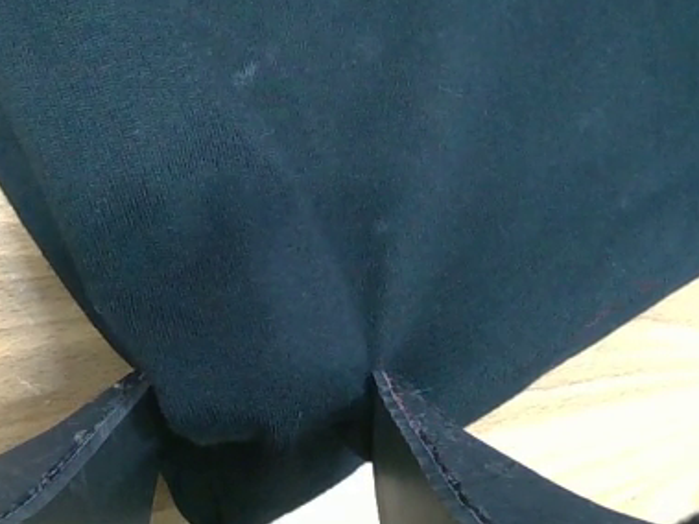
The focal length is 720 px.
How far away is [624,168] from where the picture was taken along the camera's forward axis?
20.8 cm

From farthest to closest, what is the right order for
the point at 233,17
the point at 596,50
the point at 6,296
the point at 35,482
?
1. the point at 596,50
2. the point at 233,17
3. the point at 6,296
4. the point at 35,482

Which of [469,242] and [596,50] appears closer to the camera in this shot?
[469,242]

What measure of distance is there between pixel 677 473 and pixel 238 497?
15.1 cm

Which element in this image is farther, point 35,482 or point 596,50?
point 596,50

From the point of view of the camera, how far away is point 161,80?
0.461 ft

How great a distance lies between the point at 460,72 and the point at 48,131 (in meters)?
0.098

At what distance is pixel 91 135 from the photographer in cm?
13.4

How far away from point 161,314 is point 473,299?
0.078 m

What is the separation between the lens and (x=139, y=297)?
0.137 meters

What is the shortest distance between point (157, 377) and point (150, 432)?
0.011m

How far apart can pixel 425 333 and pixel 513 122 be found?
0.060 metres

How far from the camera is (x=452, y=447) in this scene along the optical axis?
0.100m

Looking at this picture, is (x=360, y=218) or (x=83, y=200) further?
(x=360, y=218)

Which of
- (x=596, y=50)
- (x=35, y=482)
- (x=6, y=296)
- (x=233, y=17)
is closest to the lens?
(x=35, y=482)

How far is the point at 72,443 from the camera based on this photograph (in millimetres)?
98

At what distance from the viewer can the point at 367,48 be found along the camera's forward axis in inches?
6.63

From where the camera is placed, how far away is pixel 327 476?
154 millimetres

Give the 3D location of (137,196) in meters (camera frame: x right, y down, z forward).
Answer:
(-0.041, -0.013, 0.137)

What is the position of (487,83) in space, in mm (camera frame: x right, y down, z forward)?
(34, -44, 185)

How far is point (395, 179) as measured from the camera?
170 millimetres

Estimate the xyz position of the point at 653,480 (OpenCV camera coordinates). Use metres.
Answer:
(0.093, 0.067, 0.223)

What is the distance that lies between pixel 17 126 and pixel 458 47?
10.4 centimetres
